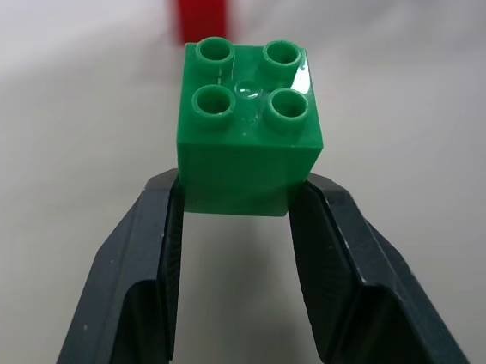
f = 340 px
Q1. open gripper how much for the green cube @ [249, 130]? Use cm.
A1. Around 3.3cm.

Q2. What is the longest measurement of the green cube @ [249, 130]? Use cm.
A2. Around 4.7cm.

Q3. Where along the depth axis is the green cube @ [249, 130], counting from the camera? Use cm.
A3. Around 7.8cm.

